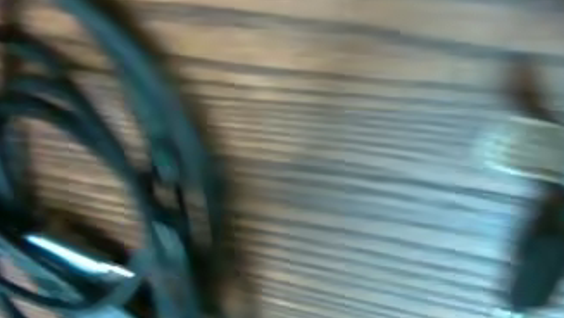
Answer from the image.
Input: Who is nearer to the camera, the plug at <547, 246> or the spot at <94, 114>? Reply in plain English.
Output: Closer: the plug at <547, 246>
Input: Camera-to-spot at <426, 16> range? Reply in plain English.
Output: The camera is 9.6 centimeters from the spot at <426, 16>.
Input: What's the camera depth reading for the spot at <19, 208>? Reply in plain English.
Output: Estimated at 17.1 centimeters.
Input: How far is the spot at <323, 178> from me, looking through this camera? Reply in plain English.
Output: 12.3 centimeters from the camera.
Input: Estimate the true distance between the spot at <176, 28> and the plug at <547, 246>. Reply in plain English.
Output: About 8.8 centimeters, straight-line.
